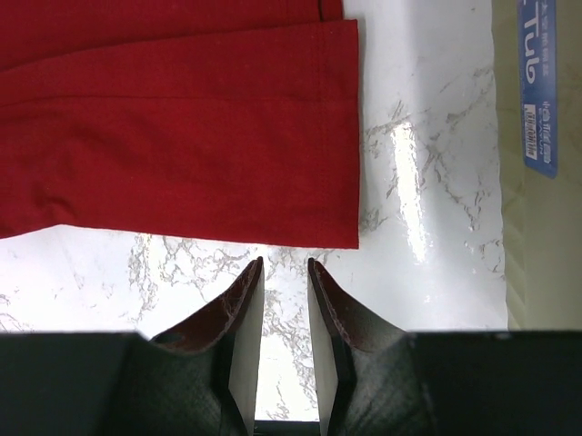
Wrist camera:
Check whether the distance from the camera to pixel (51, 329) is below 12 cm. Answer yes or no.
no
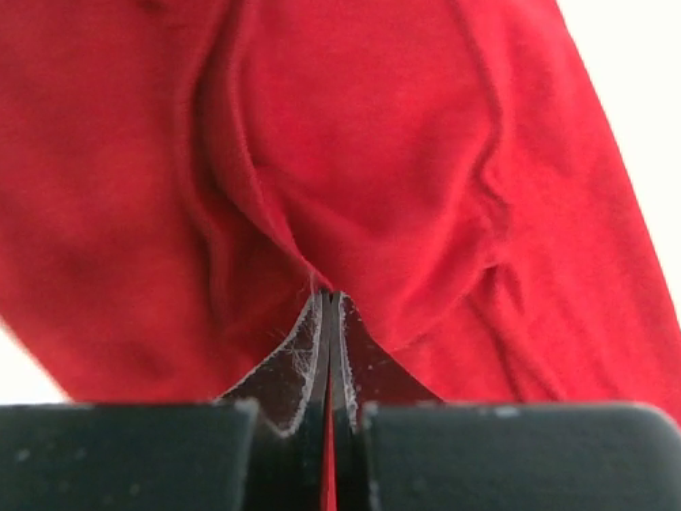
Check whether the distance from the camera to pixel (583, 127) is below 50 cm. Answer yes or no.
yes
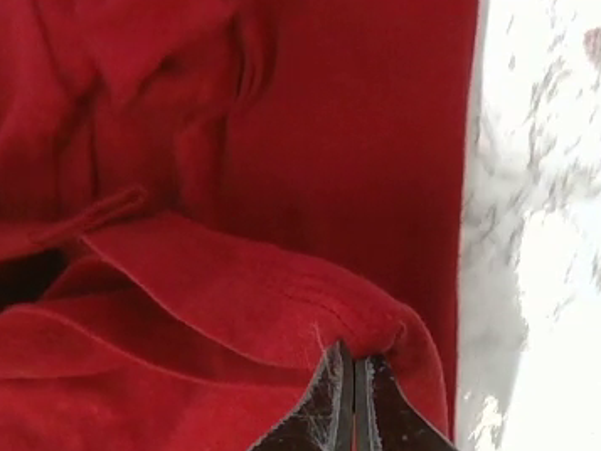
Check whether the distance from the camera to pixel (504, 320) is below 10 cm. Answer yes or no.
no
